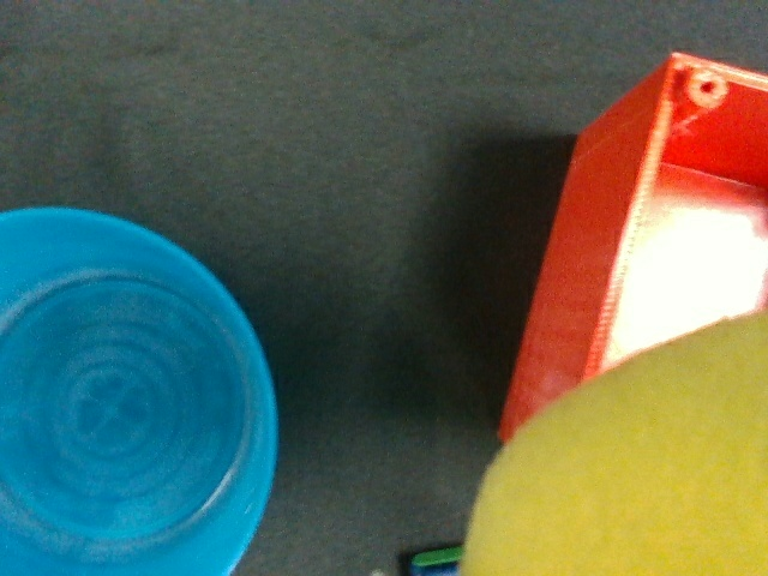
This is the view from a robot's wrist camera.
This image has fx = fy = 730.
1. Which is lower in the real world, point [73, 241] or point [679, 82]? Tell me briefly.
Point [73, 241] is lower.
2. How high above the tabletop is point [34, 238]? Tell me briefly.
Its height is 1.3 inches.
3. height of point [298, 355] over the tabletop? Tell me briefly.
It's 0.0 inches up.
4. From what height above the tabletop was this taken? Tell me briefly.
It's 9.3 inches up.
